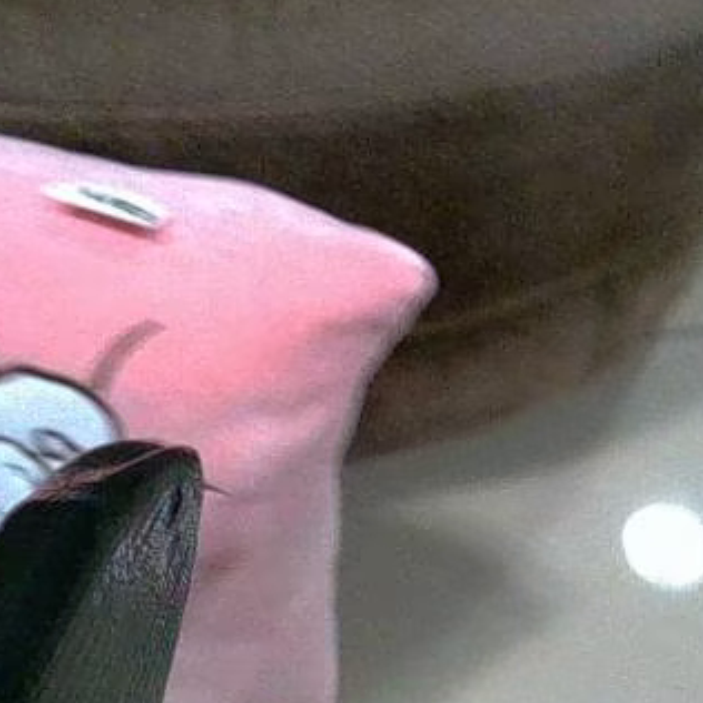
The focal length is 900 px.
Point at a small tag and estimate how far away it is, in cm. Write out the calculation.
Pixel: (98, 199)
Endpoints: (54, 184), (164, 219)
Size in pixels = sqrt((164 - 54)**2 + (219 - 184)**2) = 115 px
Physical size ~ 3.4 cm
Distance from the camera = focal length * physical size / size in pixels = 900 * 3.4 / 115 = 26.6 cm
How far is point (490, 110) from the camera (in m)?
0.330
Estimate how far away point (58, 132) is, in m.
0.293
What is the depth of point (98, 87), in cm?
28.6
